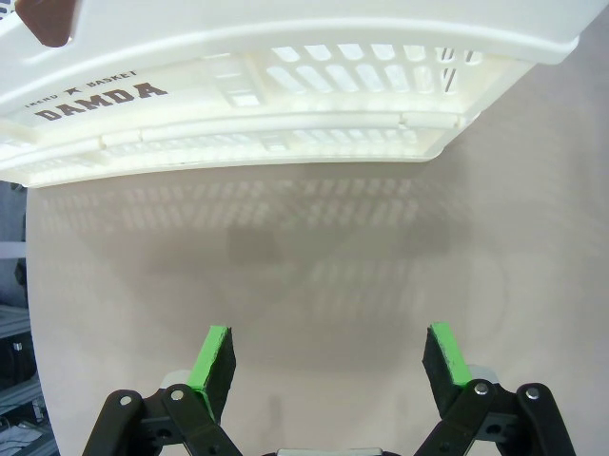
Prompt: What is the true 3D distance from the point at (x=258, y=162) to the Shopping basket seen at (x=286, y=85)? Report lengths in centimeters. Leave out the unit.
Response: 11.7

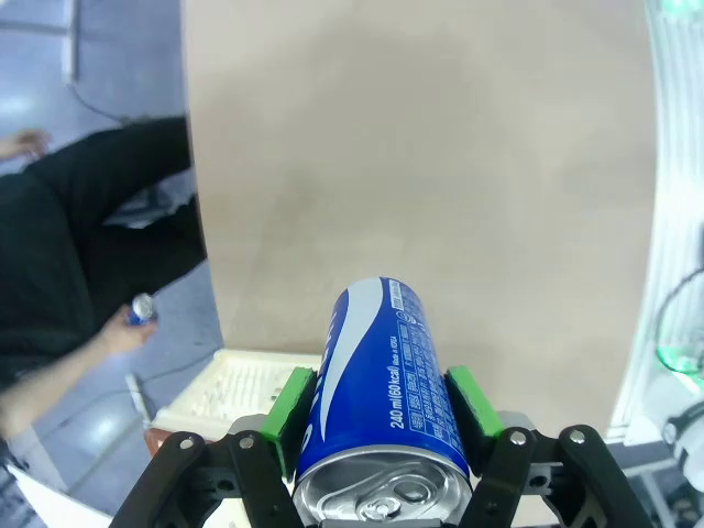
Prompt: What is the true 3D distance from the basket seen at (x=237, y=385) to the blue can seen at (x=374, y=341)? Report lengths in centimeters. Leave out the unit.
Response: 39.9

